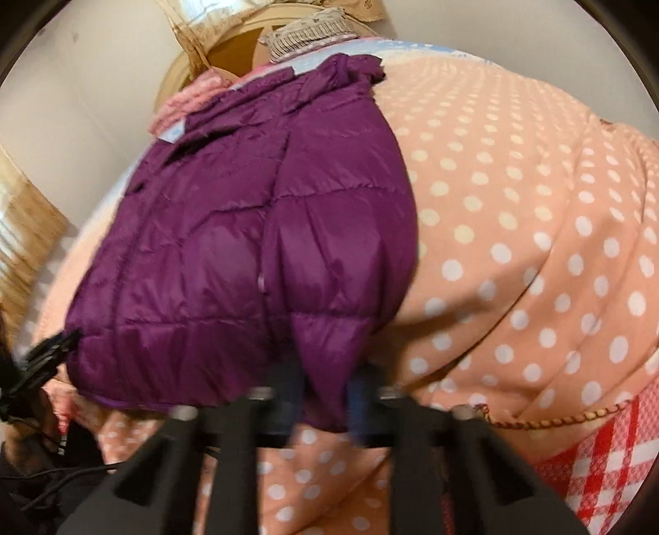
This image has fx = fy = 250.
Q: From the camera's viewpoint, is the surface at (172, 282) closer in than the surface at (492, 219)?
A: Nope
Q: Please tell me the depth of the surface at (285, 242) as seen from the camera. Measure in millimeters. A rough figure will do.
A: About 97 millimetres from the camera.
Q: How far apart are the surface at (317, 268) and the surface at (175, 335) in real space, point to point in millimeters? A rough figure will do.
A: Best guess: 76 millimetres.
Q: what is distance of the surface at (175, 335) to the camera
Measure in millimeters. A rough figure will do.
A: The depth is 103 millimetres.
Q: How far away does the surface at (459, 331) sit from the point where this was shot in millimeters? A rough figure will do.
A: The depth is 87 millimetres.
